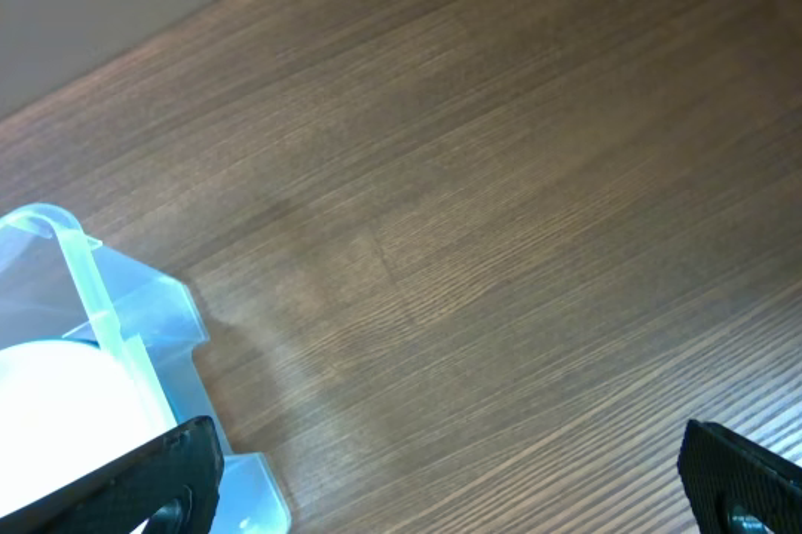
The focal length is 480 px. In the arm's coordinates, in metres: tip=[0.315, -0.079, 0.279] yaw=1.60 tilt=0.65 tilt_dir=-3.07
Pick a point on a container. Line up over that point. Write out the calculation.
Container: pixel (45, 282)
Going straight down, the gripper lands at: (476, 391)
Offset right in the picture ~ -0.302 m
Offset up in the picture ~ 0.073 m
Picture right, in the arm's axes = (cos(yaw), sin(yaw)) = (cos(1.60), sin(1.60)) = (-0.029, 1.000)
Picture up, in the arm's axes = (-sin(yaw), cos(yaw)) = (-1.000, -0.029)
Move = offset right * picture right + offset up * picture up = -0.302 * (-0.029, 1.000) + 0.073 * (-1.000, -0.029) = (-0.064, -0.304) m
Goal = tip + move = (0.315, -0.079) + (-0.064, -0.304) = (0.251, -0.383) m
Distance to move = sqrt((-0.064)**2 + (-0.304)**2) = 0.311 m
Lined up already (within 0.02 m)? 0.311 >= 0.02, so no
